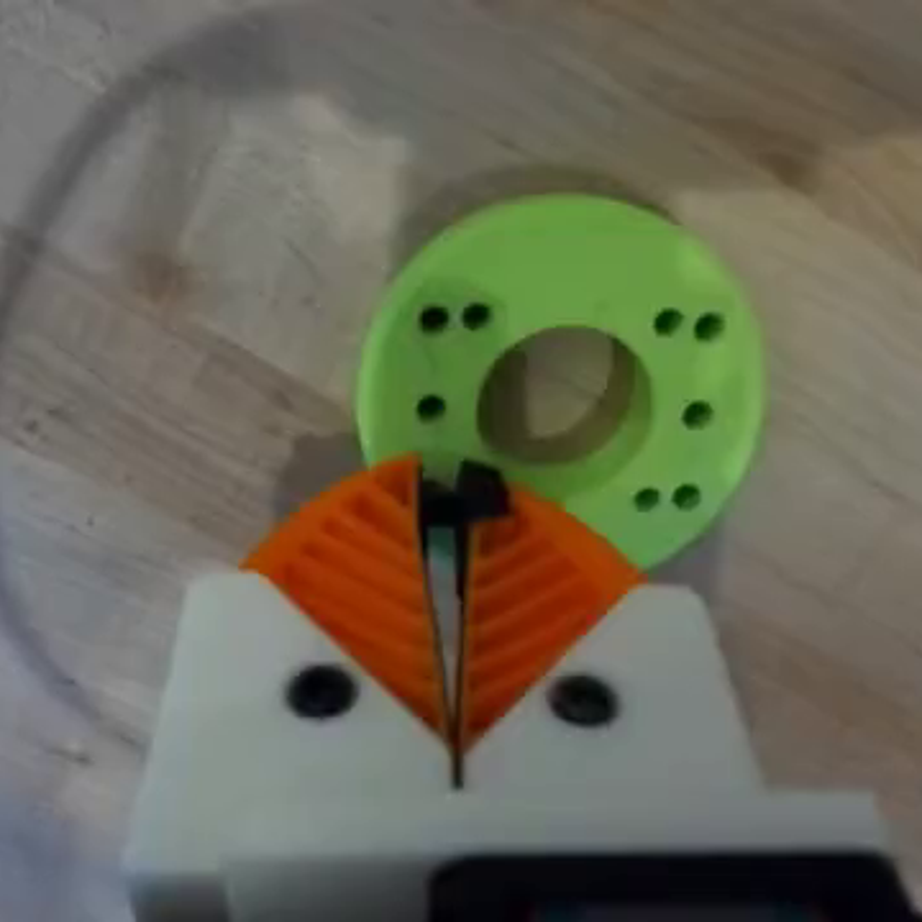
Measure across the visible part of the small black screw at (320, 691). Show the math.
Physical size: about 1.0 cm
Opposite edges: (288, 691), (357, 691)
Size in the image = 357 - 288 = 69 px
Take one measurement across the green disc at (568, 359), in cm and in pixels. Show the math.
Physical size: about 8.4 cm
Opposite edges: (390, 291), (759, 432)
Size in the image = sqrt((759 - 390)^2 + (432 - 291)^2) = 395 px
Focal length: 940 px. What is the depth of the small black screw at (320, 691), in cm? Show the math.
Depth = focal length * physical size / size in the image = 940 * 1.0 / 69 = 13.6 cm
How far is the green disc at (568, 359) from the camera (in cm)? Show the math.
Depth = focal length * physical size / size in the image = 940 * 8.4 / 395 = 20.0 cm
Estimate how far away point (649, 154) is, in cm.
20.1
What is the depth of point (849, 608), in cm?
24.1
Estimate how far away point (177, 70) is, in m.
0.190
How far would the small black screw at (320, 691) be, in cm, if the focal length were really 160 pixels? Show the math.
Depth = focal length * physical size / size in the image = 160 * 1.0 / 69 = 2.3 cm
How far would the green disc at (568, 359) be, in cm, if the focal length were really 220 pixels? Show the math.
Depth = focal length * physical size / size in the image = 220 * 8.4 / 395 = 4.7 cm
